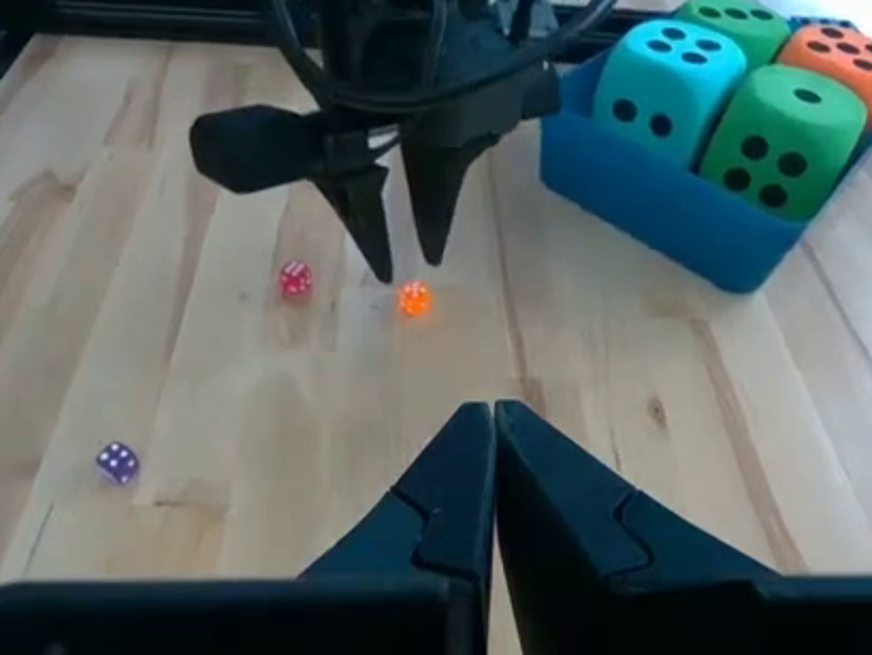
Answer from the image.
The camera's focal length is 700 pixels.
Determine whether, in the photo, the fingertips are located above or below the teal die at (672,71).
In the photo, the fingertips are below the teal die at (672,71).
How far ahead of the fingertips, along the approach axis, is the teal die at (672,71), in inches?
Around 14.9 in forward.
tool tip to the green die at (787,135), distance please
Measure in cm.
It's 40.0 cm.
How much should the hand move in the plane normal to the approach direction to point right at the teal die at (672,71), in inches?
Move the gripper 5.4 in to the right and 2.0 in up.
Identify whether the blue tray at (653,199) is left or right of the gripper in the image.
Going by the photo, right.
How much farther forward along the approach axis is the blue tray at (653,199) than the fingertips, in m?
Looks like 0.337 m.
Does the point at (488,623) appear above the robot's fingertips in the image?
No.
